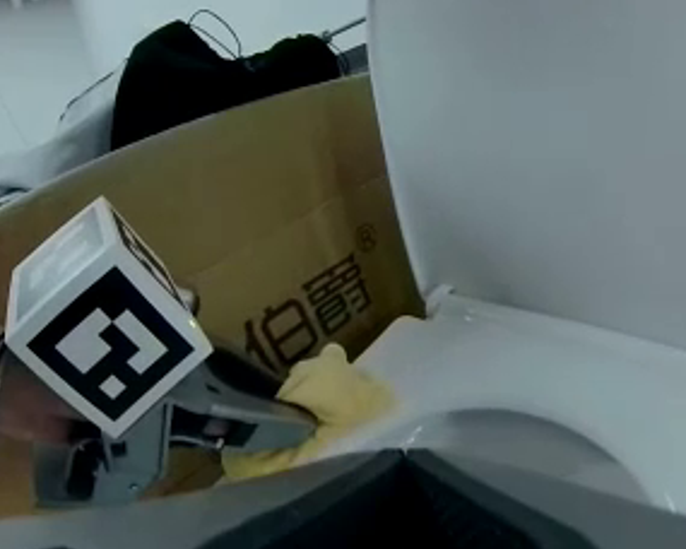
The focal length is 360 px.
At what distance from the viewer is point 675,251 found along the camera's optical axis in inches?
6.37

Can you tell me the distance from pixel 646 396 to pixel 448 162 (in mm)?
220

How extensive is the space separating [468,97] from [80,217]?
249 mm

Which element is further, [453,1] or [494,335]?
[494,335]

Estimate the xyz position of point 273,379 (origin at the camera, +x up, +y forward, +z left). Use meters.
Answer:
(-0.078, 0.267, 0.053)

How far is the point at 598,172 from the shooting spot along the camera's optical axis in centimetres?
18.4

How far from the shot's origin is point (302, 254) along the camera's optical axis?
15.45 inches

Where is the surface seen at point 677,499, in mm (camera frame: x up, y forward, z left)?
(-125, 127, -176)

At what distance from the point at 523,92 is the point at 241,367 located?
0.27 meters

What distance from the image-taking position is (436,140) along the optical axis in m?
0.27

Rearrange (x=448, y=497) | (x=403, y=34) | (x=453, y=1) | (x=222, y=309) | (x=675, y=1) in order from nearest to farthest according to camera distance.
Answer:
(x=448, y=497) < (x=675, y=1) < (x=453, y=1) < (x=403, y=34) < (x=222, y=309)

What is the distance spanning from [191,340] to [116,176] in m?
0.19

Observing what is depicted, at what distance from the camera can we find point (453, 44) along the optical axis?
0.22 m

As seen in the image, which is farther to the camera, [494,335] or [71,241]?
[494,335]

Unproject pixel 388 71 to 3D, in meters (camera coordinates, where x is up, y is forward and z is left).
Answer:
(0.166, 0.273, -0.033)

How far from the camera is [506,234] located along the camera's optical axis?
25.7 centimetres

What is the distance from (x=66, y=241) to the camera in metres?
0.16

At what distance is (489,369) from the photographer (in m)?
0.26

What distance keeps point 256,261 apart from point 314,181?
10.3 cm

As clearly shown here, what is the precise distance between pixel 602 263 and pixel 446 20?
20.2 centimetres

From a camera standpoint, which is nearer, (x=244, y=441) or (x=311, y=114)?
(x=244, y=441)

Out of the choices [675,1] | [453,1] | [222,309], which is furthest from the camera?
[222,309]

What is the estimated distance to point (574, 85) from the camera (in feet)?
0.57
